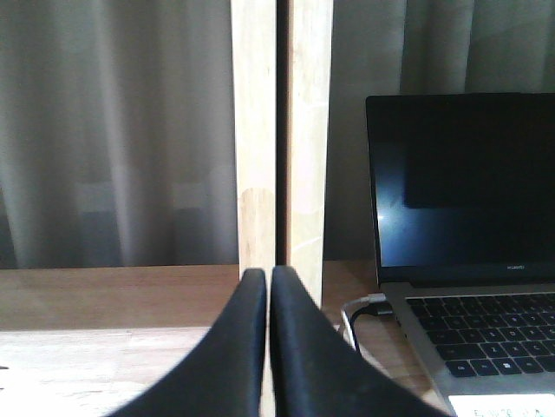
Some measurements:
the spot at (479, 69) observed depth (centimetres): 56.0
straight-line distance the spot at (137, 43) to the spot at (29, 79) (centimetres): 14.5
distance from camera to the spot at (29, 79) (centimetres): 54.8
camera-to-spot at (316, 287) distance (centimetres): 21.1
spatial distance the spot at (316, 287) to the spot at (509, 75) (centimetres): 49.3
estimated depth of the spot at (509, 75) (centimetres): 56.0
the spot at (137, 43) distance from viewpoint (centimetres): 54.5
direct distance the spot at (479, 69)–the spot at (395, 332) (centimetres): 36.3
